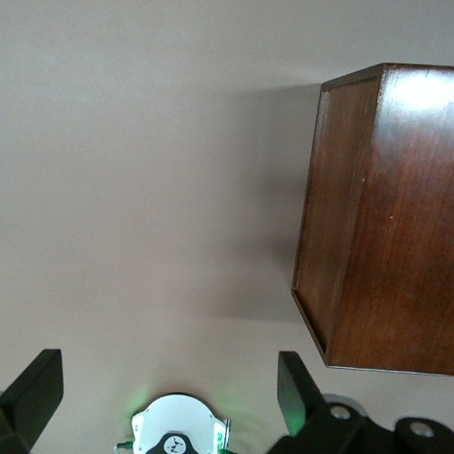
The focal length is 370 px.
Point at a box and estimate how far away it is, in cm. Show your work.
Pixel: (398, 218)
Endpoints: (392, 63), (392, 370)
Apparent size = 370 − 63 = 307 px
Real size ≈ 34.7 cm
Depth = focal length × real size ÷ apparent size = 370 × 34.7 ÷ 307 = 41.8 cm
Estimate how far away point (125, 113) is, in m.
0.58
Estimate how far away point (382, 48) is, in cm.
53.3
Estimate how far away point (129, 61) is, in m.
0.56
